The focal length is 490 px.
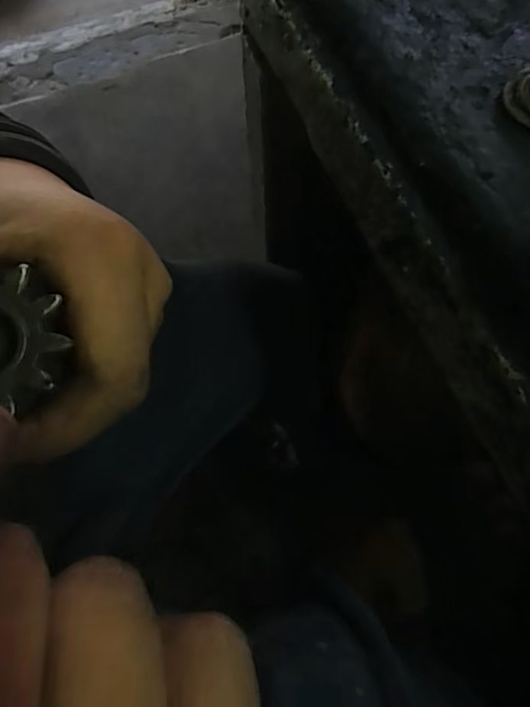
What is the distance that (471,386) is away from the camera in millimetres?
255

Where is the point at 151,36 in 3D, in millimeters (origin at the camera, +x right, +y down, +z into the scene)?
(-428, -1196, 1697)

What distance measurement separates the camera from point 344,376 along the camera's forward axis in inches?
30.06

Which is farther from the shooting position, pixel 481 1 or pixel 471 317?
pixel 481 1

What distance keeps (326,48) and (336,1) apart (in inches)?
1.04

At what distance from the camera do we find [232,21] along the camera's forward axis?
1686mm

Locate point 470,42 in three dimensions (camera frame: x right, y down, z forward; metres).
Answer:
(0.120, -0.182, 0.256)

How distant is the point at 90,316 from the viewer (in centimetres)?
12.1

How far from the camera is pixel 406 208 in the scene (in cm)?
25.1

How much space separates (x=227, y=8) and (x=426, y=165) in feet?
6.399

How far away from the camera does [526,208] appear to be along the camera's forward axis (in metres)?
0.217

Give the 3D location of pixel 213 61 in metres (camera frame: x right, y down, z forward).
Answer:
(-0.149, -0.839, 1.299)

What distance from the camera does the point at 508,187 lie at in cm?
22.3

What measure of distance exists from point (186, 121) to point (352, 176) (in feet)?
3.960

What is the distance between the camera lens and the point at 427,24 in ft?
0.858

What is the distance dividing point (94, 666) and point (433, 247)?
0.729ft

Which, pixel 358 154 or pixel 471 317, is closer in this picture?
pixel 471 317

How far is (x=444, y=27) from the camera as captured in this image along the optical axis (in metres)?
0.260

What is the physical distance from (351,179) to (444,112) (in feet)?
0.227

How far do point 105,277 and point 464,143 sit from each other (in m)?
0.199
